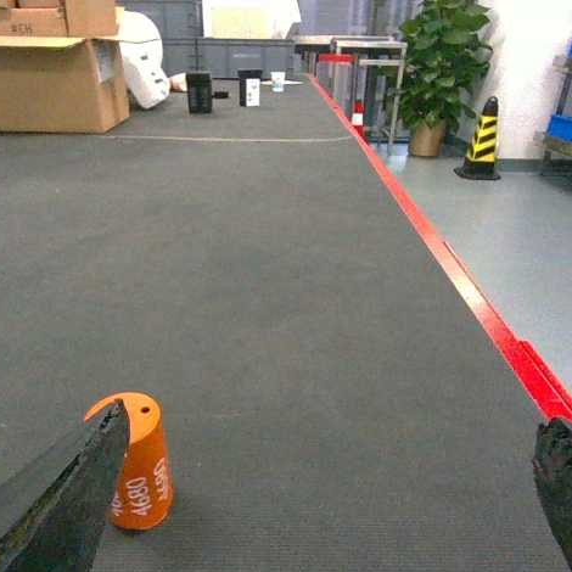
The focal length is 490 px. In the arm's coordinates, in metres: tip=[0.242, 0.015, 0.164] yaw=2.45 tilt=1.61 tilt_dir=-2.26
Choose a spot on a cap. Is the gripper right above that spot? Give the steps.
Cap: pixel (141, 463)
Spot straight below the gripper: below the image
Error right in the image ≈ -0.086 m
Error up in the image ≈ 0.125 m
Image right, in the arm's axes = (cos(yaw), sin(yaw)) = (cos(2.45), sin(2.45)) = (-0.770, 0.638)
Image up, in the arm's axes = (-sin(yaw), cos(yaw)) = (-0.638, -0.770)
Move = error right * image right + error up * image up = -0.086 * (-0.770, 0.638) + 0.125 * (-0.638, -0.770) = (-0.014, -0.151) m
Target = tip + move = (0.242, 0.015) + (-0.014, -0.151) = (0.228, -0.136) m
Length of the move = sqrt((-0.014)^2 + (-0.151)^2) = 0.152 m
Lined up (within 0.02 m)? 0.152 >= 0.02, so no
